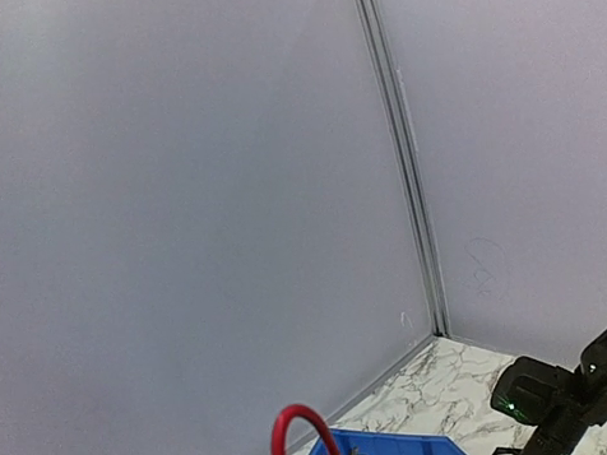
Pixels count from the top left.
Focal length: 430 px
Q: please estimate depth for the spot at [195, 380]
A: The range from the camera to the spot at [195, 380] is 67 centimetres.
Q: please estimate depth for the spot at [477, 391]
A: The range from the camera to the spot at [477, 391] is 75 centimetres.
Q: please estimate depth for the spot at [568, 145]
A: The range from the camera to the spot at [568, 145] is 63 centimetres.
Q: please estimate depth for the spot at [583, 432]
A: The range from the camera to the spot at [583, 432] is 37 centimetres.
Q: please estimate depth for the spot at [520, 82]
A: The range from the camera to the spot at [520, 82] is 66 centimetres.
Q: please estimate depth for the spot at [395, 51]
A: The range from the camera to the spot at [395, 51] is 85 centimetres.
